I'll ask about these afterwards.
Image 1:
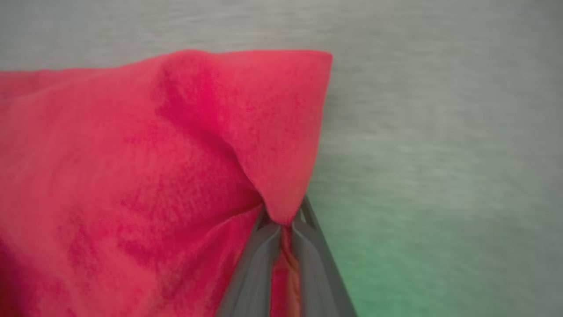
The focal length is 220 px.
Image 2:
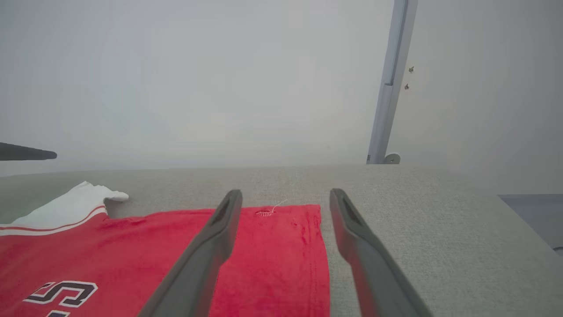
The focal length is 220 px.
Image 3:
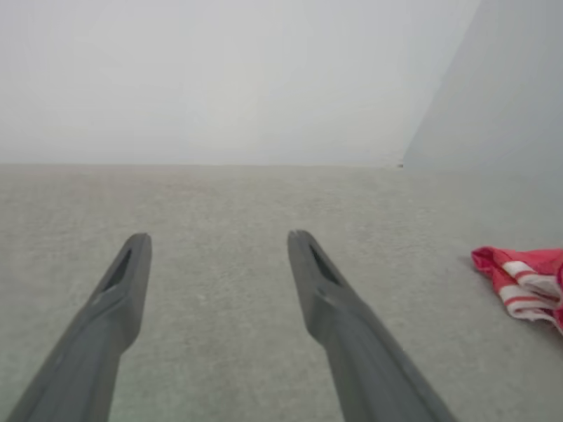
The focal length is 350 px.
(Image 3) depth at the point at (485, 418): 18.2 cm
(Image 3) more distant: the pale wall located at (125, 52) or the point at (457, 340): the pale wall located at (125, 52)
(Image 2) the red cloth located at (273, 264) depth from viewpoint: 22.3 cm
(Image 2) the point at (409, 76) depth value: 48.7 cm
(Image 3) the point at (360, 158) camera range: 70.9 cm
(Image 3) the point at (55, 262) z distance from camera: 18.6 cm
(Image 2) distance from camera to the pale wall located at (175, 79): 48.7 cm
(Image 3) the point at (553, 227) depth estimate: 39.3 cm
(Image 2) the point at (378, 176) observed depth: 35.6 cm
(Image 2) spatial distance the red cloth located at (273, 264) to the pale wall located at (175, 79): 45.3 cm
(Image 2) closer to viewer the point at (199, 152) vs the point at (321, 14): the point at (321, 14)
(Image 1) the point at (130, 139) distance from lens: 10.3 cm
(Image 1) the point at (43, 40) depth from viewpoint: 15.7 cm
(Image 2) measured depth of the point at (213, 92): 50.2 cm
